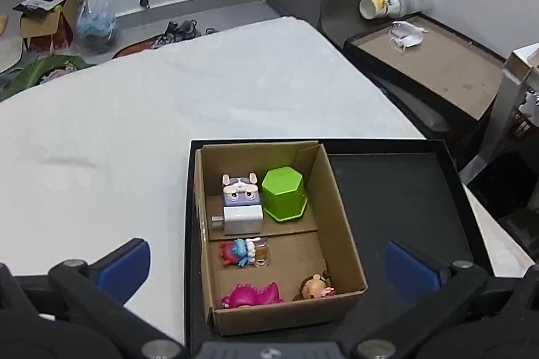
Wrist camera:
Quick check: width of the green hexagonal block at x=282, y=184?
0.052 m
Compare the corrugated cardboard box at x=310, y=245 with the magenta plastic bear toy at x=244, y=296: which one is closer to the camera?
the magenta plastic bear toy
Report the depth value at the green hexagonal block at x=282, y=184.
0.439 m
What's the distance to the tray at x=422, y=209 from the camera position?
0.509 m
